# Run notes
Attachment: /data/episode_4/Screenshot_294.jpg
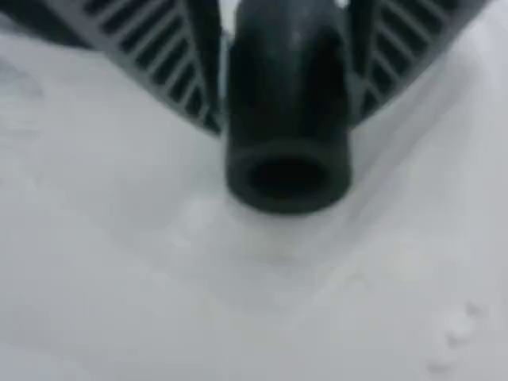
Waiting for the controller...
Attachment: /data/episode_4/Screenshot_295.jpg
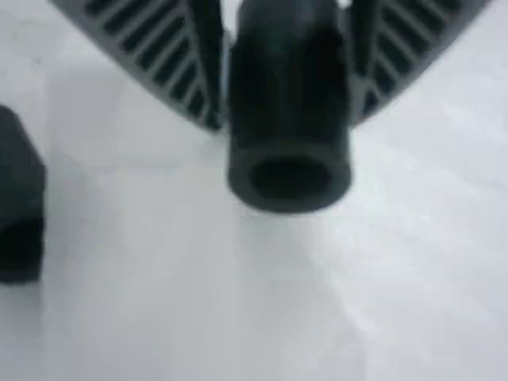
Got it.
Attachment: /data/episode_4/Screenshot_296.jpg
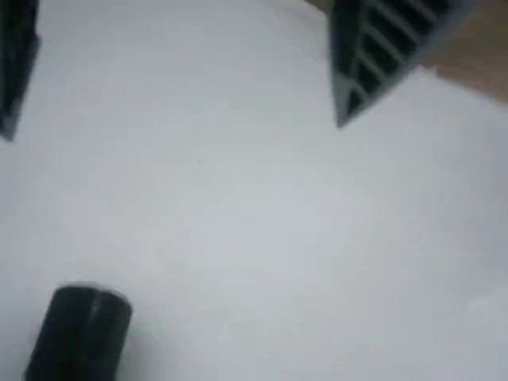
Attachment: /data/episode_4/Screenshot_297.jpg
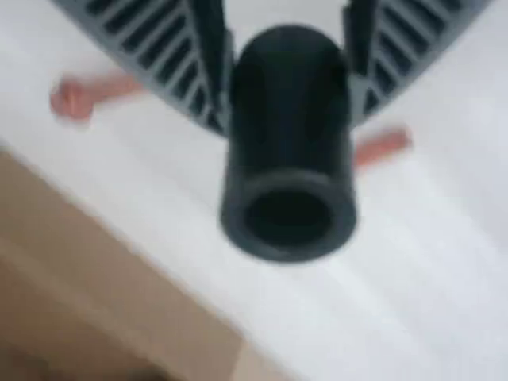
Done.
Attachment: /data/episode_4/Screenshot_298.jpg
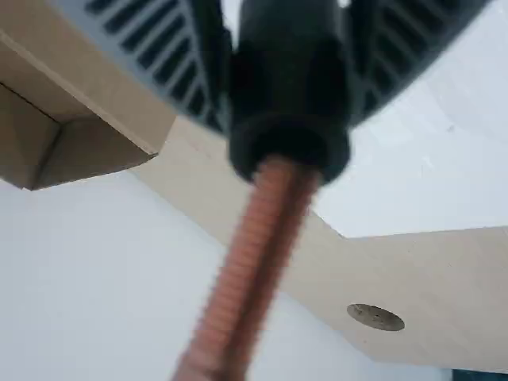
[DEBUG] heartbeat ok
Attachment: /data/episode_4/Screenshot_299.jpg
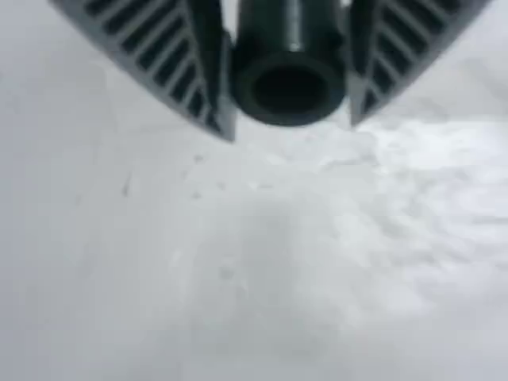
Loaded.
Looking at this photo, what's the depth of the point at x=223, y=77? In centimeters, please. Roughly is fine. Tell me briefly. Roughly 9cm from the viewpoint.
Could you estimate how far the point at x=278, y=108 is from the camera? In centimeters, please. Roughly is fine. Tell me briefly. 10cm or so.
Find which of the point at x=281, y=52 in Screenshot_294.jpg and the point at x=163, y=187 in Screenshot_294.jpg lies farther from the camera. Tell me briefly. That would be the point at x=163, y=187 in Screenshot_294.jpg.
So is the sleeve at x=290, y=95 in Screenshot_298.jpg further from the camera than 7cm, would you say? yes
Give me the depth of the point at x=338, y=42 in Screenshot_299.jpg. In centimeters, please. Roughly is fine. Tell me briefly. 9cm or so.
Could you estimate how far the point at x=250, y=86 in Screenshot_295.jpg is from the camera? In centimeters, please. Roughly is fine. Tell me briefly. 9cm or so.
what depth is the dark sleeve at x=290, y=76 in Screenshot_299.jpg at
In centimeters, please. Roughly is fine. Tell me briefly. The dark sleeve at x=290, y=76 in Screenshot_299.jpg sits about 10cm away.
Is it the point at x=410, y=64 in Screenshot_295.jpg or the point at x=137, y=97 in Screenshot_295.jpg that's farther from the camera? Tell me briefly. The point at x=137, y=97 in Screenshot_295.jpg is more distant.
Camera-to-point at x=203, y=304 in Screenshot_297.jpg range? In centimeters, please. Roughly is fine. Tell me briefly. Depth: 26cm.
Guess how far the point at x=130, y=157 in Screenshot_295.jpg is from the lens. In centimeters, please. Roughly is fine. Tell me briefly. 15cm or so.
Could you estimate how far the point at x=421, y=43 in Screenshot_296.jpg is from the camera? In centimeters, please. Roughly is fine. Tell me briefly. It's about 6cm away.
